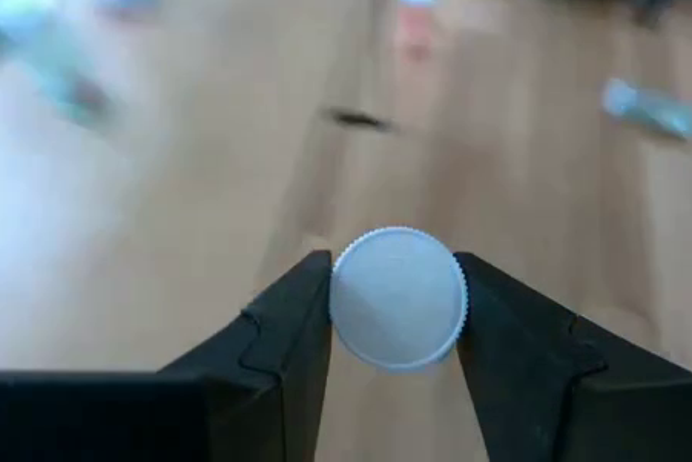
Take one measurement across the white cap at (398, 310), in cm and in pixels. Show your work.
Real span ~ 2.5 cm
Opposite edges: (398, 227), (398, 370)
Span in pixels = 370 - 227 = 143 px
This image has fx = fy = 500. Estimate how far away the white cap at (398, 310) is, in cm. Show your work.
Distance = focal length * real span / span in pixels = 500 * 2.5 / 143 = 8.7 cm
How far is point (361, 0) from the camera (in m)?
0.281
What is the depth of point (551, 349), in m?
0.065
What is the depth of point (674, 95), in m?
0.416
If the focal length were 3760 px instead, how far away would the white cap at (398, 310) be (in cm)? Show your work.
Distance = focal length * real span / span in pixels = 3760 * 2.5 / 143 = 65.7 cm
